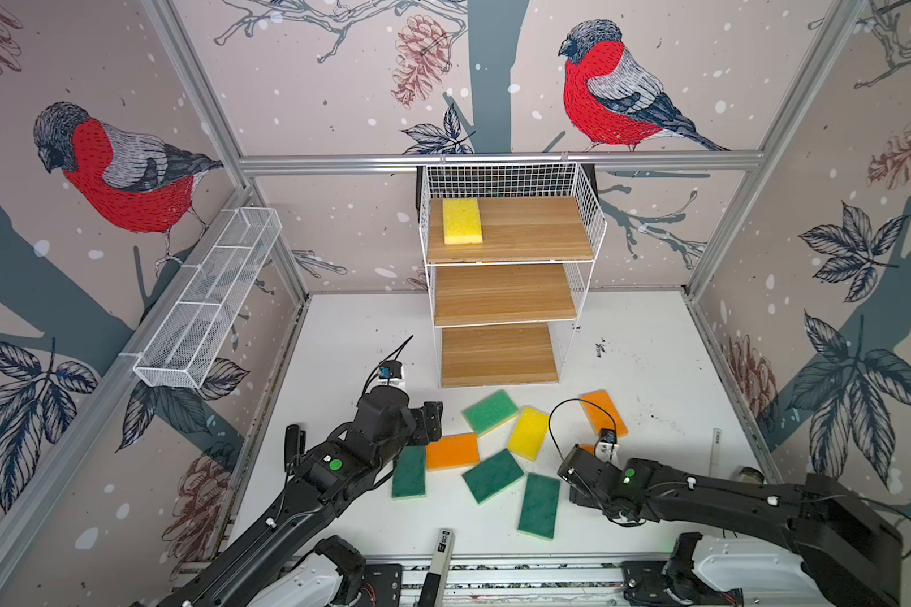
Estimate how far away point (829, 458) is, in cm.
78.6
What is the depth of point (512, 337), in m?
1.121
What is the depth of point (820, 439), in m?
0.806
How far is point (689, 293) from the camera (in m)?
1.259
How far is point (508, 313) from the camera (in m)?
0.853
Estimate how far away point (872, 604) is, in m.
0.413
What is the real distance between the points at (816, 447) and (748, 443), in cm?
13.8
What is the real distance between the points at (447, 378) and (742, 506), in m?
0.668
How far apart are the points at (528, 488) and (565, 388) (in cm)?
27.7
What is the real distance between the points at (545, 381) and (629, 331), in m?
0.306
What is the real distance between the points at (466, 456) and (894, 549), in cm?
65.5
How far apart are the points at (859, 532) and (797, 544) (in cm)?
9.7
